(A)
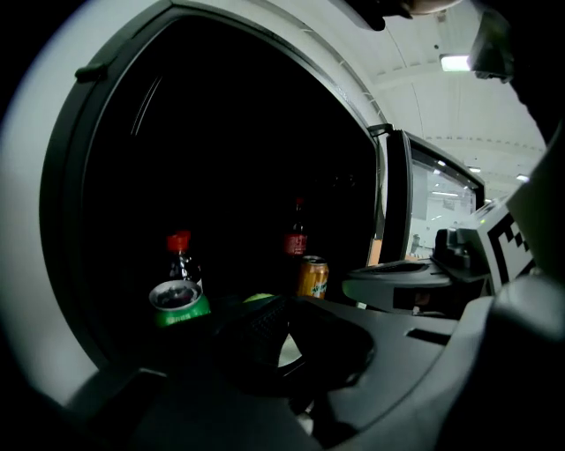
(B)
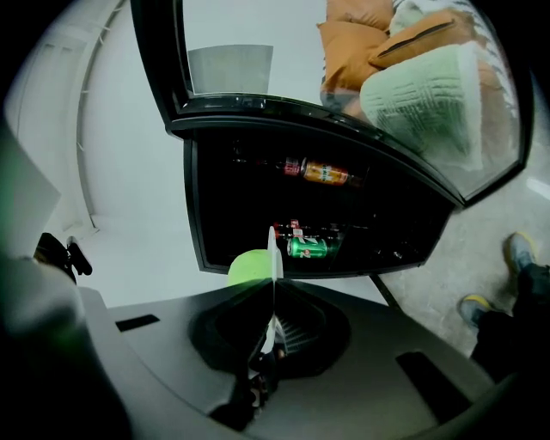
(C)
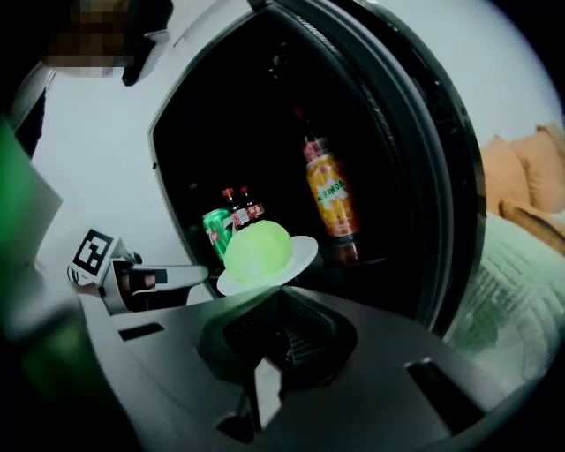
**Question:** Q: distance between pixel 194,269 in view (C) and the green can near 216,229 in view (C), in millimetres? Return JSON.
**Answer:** {"result_mm": 98}

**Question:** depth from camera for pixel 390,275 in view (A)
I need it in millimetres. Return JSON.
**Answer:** {"result_mm": 104}

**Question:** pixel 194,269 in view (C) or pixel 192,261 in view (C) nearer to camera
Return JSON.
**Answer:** {"result": "pixel 194,269 in view (C)"}

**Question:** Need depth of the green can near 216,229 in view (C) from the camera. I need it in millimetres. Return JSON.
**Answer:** {"result_mm": 245}

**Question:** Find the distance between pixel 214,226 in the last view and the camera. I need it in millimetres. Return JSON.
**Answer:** {"result_mm": 244}

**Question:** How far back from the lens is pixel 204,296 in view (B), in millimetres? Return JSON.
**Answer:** {"result_mm": 60}

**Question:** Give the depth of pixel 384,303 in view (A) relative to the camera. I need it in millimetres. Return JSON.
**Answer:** {"result_mm": 100}

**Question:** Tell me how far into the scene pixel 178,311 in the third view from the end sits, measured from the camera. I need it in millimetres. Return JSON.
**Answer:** {"result_mm": 83}

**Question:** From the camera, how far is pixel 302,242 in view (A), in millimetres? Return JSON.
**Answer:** {"result_mm": 285}

